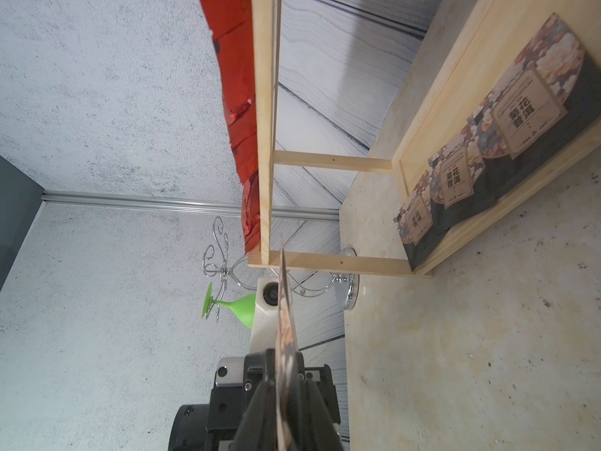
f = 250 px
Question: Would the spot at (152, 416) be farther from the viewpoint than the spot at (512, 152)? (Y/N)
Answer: Y

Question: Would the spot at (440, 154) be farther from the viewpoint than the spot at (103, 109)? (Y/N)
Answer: N

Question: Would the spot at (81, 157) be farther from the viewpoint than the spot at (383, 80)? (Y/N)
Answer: Y

